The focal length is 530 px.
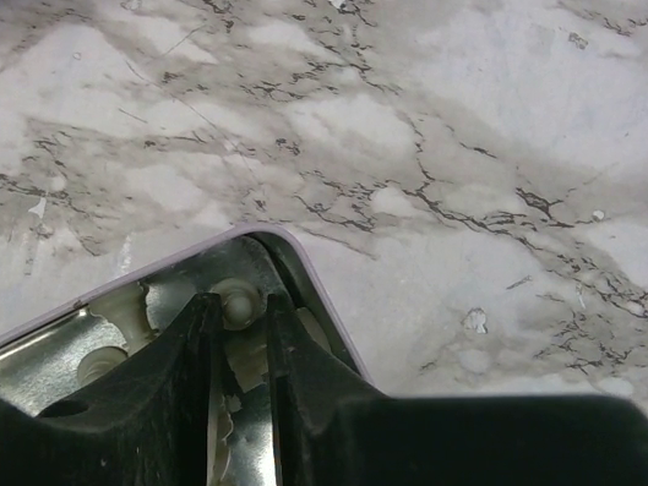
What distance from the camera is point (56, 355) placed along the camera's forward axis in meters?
0.150

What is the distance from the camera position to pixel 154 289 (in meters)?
0.158

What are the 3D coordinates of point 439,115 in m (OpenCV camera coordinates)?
(0.039, -0.043, 0.186)

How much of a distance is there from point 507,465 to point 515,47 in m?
0.190

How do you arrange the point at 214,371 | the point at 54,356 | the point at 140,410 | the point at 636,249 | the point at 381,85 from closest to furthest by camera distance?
the point at 140,410 → the point at 214,371 → the point at 54,356 → the point at 381,85 → the point at 636,249

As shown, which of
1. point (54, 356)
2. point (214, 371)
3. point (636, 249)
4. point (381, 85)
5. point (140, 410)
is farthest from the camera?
point (636, 249)

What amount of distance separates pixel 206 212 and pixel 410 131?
0.243 ft

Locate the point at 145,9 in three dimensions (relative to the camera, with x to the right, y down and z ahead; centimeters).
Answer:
(-5.7, -7.4, 16.2)

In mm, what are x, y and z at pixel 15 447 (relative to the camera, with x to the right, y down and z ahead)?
(-21, 14, 34)

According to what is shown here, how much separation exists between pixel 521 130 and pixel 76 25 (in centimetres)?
15.3

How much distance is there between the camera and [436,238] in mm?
185

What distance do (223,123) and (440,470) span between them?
150 millimetres

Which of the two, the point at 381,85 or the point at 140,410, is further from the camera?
the point at 381,85

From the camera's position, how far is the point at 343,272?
176mm

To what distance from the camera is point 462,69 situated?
189 millimetres

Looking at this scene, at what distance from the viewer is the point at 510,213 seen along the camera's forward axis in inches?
7.55

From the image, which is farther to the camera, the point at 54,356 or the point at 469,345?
the point at 469,345

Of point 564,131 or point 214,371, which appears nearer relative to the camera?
point 214,371

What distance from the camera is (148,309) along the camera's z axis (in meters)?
0.157

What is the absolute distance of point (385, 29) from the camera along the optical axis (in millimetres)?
182

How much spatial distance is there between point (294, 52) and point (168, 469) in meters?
0.141

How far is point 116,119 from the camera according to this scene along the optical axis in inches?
6.26

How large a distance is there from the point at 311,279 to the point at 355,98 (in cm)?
6.2
